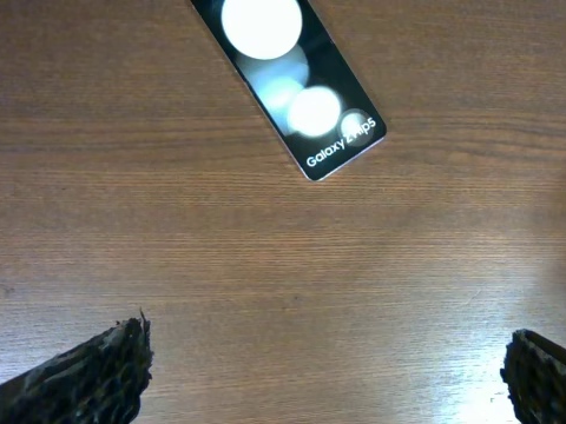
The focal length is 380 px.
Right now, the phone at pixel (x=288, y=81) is 8.8 in from the gripper tips.
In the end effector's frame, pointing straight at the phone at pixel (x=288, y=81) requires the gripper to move up.
